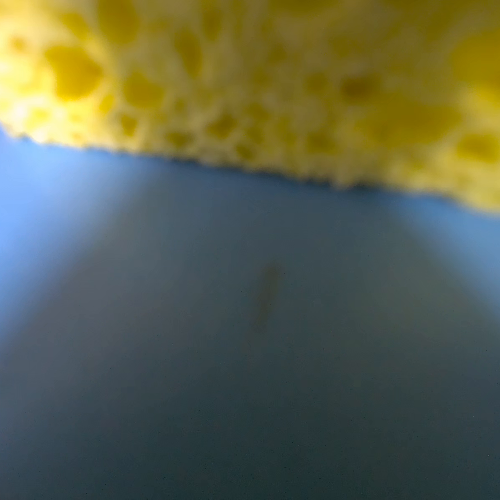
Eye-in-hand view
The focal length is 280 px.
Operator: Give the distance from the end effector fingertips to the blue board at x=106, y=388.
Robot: 1.4 inches.
